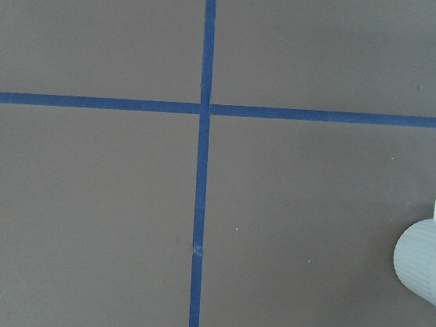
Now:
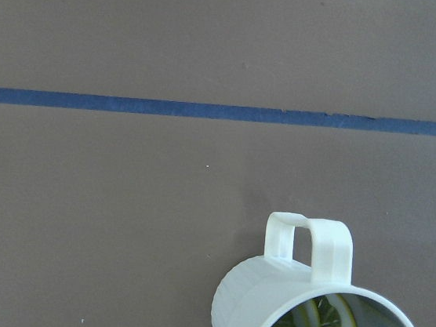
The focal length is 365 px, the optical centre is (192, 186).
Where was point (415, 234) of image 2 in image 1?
out of view
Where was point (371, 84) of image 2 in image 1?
out of view
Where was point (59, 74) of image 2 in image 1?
[295, 97]
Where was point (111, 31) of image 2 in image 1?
[330, 66]
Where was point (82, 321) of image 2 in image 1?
[309, 261]
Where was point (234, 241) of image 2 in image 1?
[409, 209]
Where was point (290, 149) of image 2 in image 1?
out of view
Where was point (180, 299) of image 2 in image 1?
[372, 247]
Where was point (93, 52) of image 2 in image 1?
[318, 80]
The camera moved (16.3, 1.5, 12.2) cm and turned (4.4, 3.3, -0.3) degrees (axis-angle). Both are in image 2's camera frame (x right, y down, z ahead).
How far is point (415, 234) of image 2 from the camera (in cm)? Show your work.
Same point in image 1: out of view, so can't triangulate
Depth by eye ≈ 25.4 cm
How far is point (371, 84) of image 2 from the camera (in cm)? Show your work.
Same point in image 1: out of view, so can't triangulate
Depth by eye ≈ 25.3 cm
